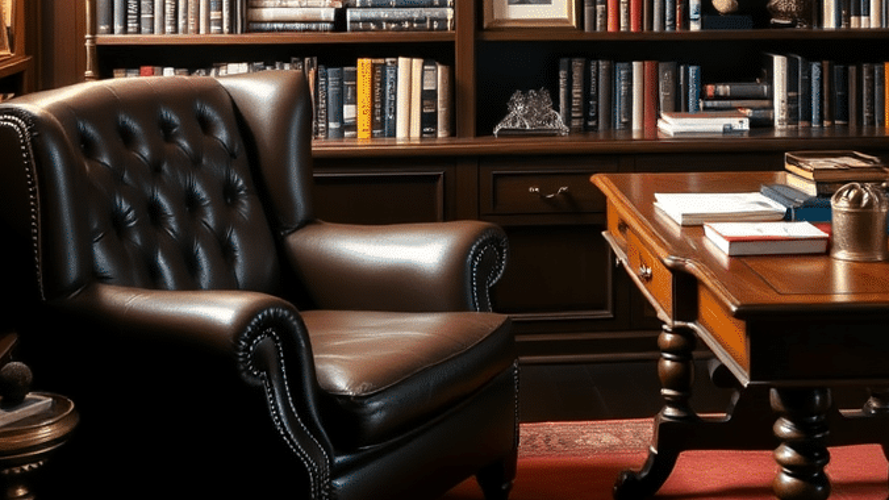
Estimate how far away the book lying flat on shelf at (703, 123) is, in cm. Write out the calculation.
Endpoints: (657, 125), (749, 125)
Real size ≈ 27.8 cm
Apparent size = 749 - 657 = 92 px
Focal length ≈ 1500 px
Depth = focal length · real size / apparent size = 1500 · 27.8 / 92 = 453.3 cm
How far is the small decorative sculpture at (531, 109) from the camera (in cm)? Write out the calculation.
Endpoints: (494, 126), (569, 126)
Real size ≈ 22.6 cm
Apparent size = 569 - 494 = 75 px
Depth = focal length · real size / apparent size = 1500 · 22.6 / 75 = 452.0 cm
